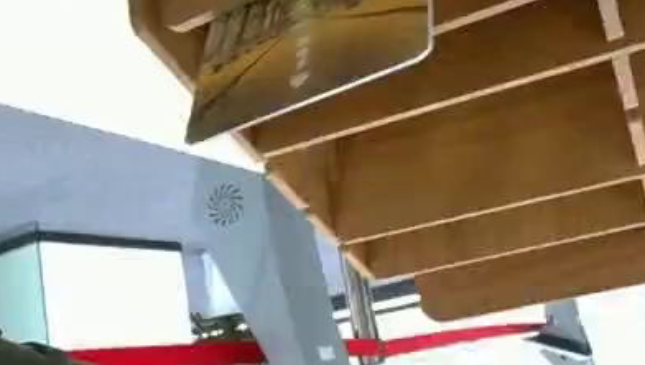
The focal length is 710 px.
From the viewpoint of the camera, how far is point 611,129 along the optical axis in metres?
0.214

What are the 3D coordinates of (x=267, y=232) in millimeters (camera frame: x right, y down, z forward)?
(-113, 106, 1486)

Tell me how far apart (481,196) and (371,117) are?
0.052 m

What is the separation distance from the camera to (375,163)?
9.64 inches

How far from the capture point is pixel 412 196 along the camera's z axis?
0.777 ft

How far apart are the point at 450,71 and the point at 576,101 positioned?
0.180ft

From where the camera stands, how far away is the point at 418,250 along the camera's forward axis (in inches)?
10.12

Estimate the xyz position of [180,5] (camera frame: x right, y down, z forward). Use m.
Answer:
(-0.033, -0.041, 0.173)

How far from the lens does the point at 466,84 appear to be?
187 mm

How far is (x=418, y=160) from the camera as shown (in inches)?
9.41

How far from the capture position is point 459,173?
232mm

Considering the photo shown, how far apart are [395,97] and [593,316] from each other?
2.135ft

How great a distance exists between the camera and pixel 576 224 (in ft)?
0.771

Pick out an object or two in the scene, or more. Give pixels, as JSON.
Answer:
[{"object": "glossy yellowish card", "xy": [311, 30]}]
